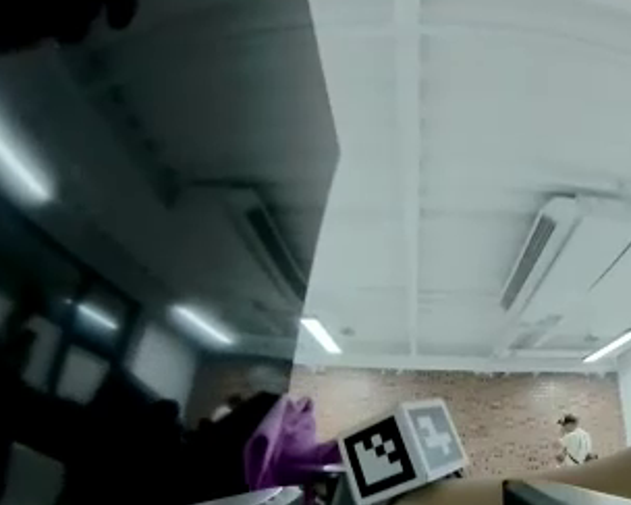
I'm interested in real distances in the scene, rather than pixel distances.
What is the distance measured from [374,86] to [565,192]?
1482 mm

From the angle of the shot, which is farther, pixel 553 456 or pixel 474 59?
pixel 553 456

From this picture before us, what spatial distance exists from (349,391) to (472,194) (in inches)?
146.78

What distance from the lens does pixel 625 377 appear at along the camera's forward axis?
306.7 cm

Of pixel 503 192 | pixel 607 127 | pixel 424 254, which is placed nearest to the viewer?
pixel 607 127

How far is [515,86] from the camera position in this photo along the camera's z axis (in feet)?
4.652

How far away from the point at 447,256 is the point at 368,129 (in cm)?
144.4

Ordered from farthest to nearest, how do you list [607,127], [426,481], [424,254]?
1. [424,254]
2. [607,127]
3. [426,481]

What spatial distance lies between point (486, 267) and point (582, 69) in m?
1.915

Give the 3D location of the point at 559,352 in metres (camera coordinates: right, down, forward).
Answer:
(3.577, 1.365, 3.530)

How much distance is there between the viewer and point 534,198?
6.356 ft

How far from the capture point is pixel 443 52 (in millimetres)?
1429

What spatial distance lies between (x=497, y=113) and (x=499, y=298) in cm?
226.1

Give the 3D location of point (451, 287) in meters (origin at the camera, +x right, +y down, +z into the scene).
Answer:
(1.433, 0.342, 3.119)

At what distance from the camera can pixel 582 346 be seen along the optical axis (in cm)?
335.5

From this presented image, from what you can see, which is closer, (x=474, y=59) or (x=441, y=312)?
(x=474, y=59)

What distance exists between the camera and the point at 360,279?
10.861 feet

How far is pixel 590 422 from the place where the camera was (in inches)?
123.86

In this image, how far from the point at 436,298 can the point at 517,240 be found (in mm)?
1276

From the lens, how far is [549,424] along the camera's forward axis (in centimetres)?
339.3

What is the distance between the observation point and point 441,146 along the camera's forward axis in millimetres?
1874

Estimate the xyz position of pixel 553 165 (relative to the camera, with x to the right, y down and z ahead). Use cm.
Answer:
(147.6, -66.1, 168.1)

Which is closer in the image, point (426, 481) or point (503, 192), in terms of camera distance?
point (426, 481)
